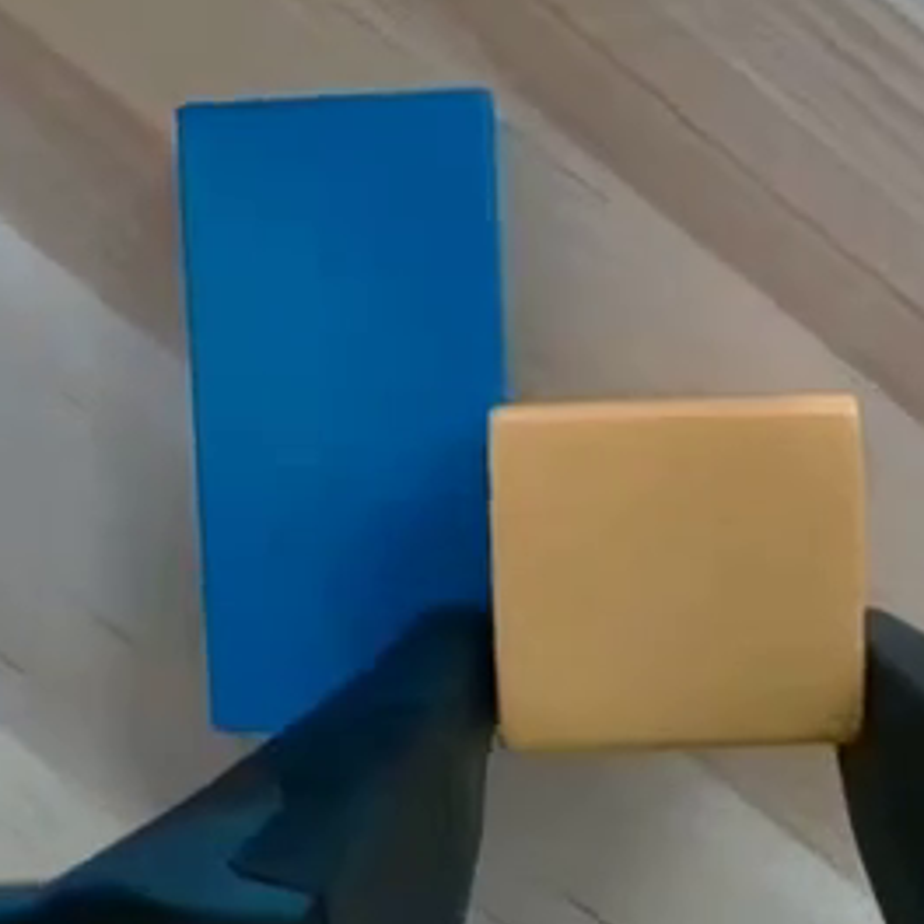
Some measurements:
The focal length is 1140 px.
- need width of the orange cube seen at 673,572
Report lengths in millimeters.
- 30 mm.
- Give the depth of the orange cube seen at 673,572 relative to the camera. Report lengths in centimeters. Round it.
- 9 cm.
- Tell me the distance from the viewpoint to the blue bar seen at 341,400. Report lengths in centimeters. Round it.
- 10 cm.
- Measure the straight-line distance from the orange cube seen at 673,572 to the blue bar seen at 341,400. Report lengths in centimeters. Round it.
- 4 cm.
